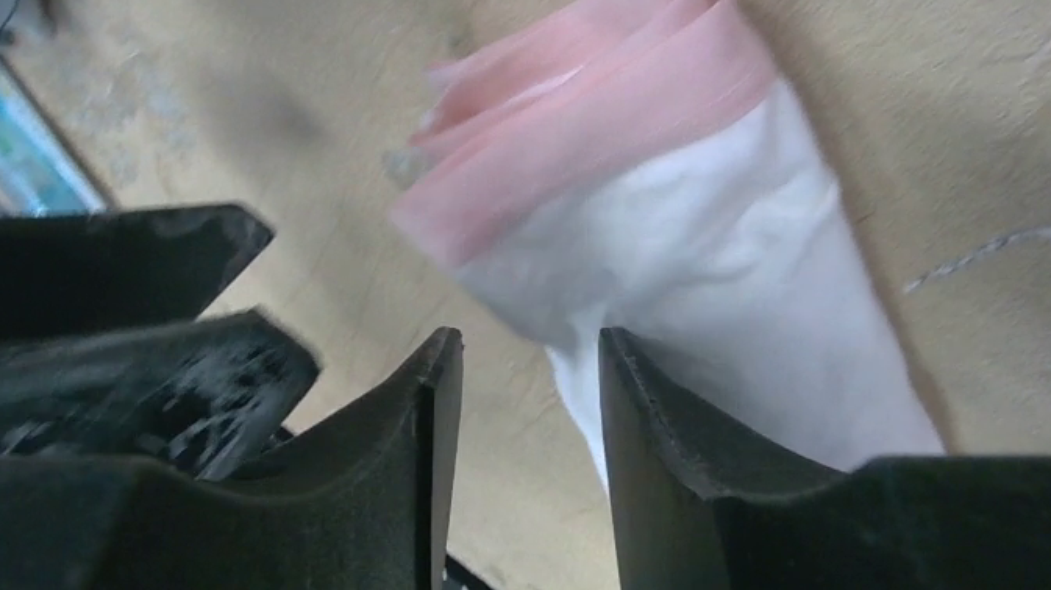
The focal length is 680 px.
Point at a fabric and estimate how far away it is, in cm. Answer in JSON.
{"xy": [623, 200], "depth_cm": 11.3}
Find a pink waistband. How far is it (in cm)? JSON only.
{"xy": [628, 75], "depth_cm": 10.2}
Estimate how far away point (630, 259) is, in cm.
11.9
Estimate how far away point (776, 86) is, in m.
0.10
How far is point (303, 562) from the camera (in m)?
0.05
